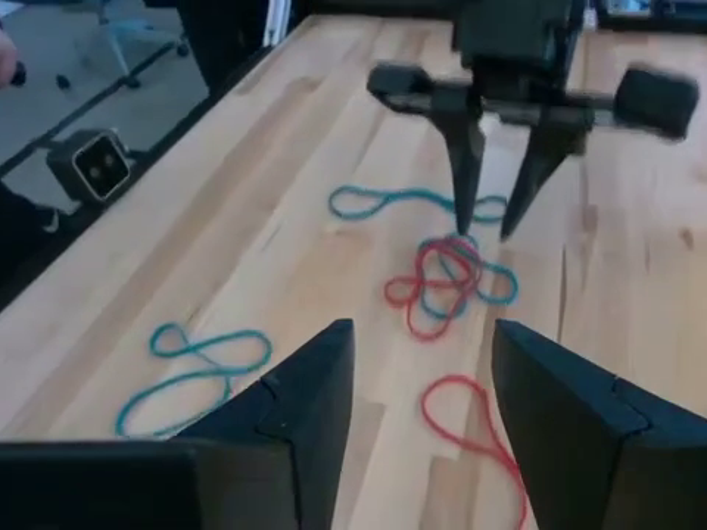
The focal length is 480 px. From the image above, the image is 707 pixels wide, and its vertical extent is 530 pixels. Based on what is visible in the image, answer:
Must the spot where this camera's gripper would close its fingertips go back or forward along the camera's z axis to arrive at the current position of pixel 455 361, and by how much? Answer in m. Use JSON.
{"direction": "forward", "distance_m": 0.173}

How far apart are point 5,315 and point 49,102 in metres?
2.746

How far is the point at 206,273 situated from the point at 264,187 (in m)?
0.099

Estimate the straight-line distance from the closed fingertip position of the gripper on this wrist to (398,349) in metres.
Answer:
0.186

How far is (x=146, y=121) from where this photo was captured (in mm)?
2344

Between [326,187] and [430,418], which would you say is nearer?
[430,418]

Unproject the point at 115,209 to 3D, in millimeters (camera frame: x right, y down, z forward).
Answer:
(-198, -46, 413)

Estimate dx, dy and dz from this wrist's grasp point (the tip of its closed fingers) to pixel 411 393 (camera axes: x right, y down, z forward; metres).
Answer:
(0.015, 0.055, 0.162)

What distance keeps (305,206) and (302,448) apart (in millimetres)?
337

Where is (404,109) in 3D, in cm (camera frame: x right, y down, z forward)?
(3.4, -10.2, 31.3)

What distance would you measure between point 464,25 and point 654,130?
0.113 meters

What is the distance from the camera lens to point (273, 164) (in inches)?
17.18

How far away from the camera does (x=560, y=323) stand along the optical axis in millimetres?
290

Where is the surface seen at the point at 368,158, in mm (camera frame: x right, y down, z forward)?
(14, -96, 430)

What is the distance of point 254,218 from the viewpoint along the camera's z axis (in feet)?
1.271

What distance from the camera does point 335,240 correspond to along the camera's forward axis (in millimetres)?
361

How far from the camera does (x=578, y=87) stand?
0.481 metres

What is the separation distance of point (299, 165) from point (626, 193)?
10.75 inches

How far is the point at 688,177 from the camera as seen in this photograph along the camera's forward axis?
369mm

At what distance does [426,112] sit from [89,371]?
0.267m

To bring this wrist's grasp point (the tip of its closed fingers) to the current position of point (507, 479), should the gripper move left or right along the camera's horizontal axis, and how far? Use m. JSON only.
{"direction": "right", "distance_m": 0.058}

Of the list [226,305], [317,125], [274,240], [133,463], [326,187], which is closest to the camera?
[133,463]

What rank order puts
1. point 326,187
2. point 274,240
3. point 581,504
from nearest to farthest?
1. point 581,504
2. point 274,240
3. point 326,187

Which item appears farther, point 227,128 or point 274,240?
point 227,128

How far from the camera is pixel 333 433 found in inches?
3.25

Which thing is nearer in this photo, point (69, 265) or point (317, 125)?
point (69, 265)

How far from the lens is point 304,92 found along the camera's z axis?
527 millimetres
